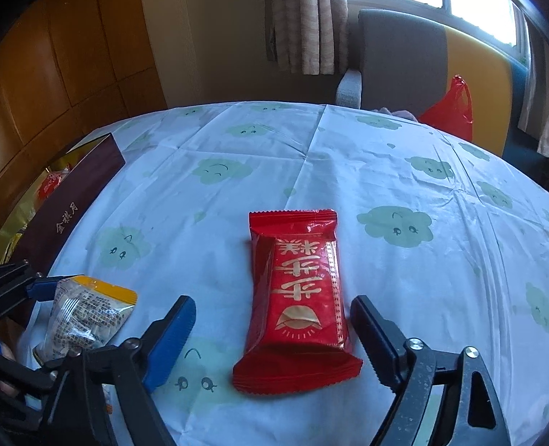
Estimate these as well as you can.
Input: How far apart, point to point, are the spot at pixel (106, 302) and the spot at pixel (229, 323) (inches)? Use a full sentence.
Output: The direct distance between the spot at pixel (106, 302) and the spot at pixel (229, 323) works out to 3.5 inches.
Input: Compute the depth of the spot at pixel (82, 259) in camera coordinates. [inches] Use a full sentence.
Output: The spot at pixel (82, 259) is at a depth of 5.9 inches.
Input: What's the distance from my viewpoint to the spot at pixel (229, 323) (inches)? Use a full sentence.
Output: In this image, the depth of the spot at pixel (229, 323) is roughly 4.5 inches.
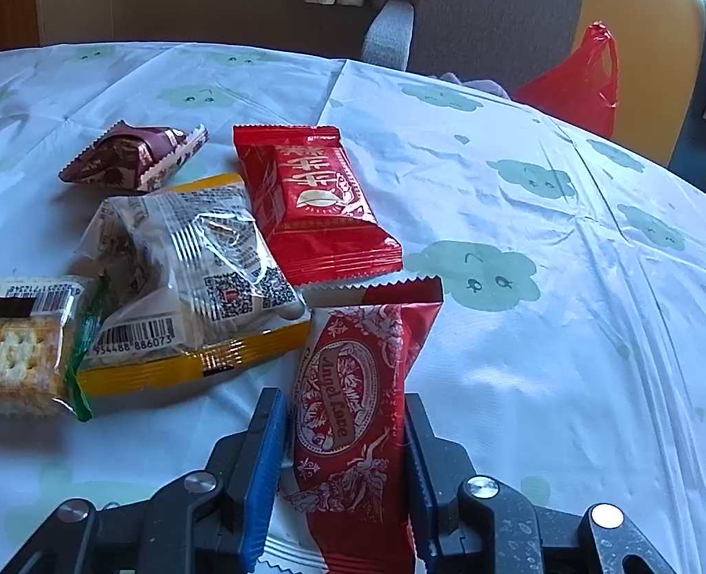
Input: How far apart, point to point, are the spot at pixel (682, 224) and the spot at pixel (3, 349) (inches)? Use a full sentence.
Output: The direct distance between the spot at pixel (682, 224) and the spot at pixel (3, 349) works out to 17.1 inches.
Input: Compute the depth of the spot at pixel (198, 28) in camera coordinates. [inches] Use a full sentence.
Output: The spot at pixel (198, 28) is at a depth of 45.6 inches.
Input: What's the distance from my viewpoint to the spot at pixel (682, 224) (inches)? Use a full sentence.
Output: In this image, the depth of the spot at pixel (682, 224) is roughly 11.0 inches.
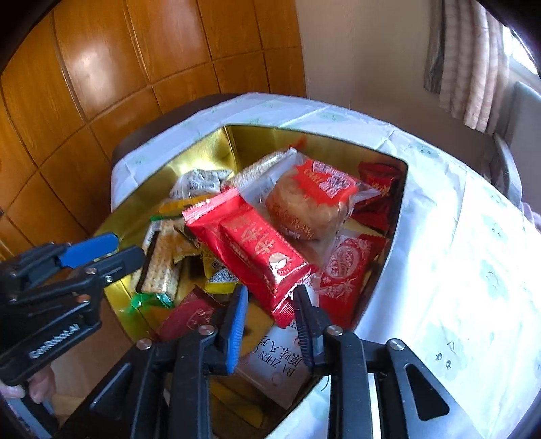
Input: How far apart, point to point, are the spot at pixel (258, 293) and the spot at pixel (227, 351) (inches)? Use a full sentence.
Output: The direct distance between the spot at pixel (258, 293) and the spot at pixel (227, 351) works out to 2.9 inches.
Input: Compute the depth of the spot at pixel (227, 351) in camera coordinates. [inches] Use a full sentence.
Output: The spot at pixel (227, 351) is at a depth of 2.8 inches.
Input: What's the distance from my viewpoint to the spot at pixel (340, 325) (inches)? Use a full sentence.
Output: In this image, the depth of the spot at pixel (340, 325) is roughly 4.9 inches.
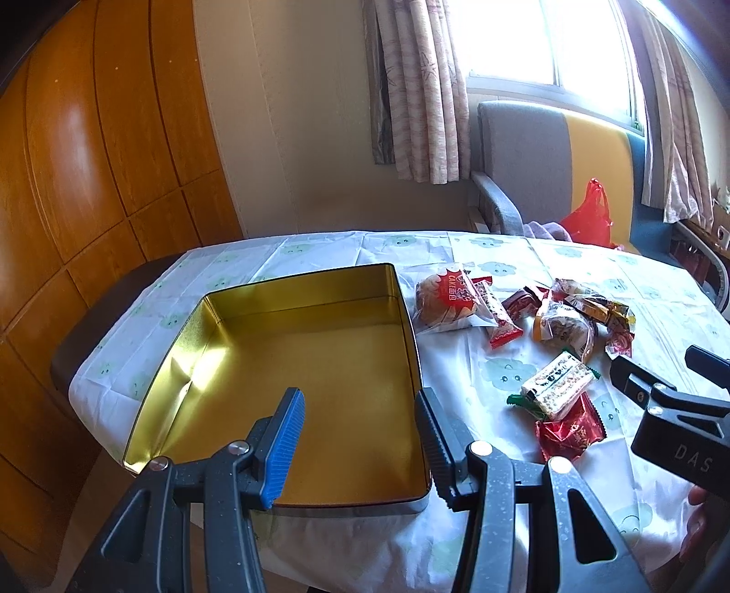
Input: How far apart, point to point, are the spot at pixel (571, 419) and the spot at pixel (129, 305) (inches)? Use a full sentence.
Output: The direct distance between the spot at pixel (571, 419) and the spot at pixel (129, 305) works out to 33.6 inches.
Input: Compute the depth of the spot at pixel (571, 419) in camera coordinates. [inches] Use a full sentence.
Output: The spot at pixel (571, 419) is at a depth of 7.3 inches.
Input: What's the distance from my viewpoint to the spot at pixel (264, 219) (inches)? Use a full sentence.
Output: In this image, the depth of the spot at pixel (264, 219) is roughly 65.6 inches.
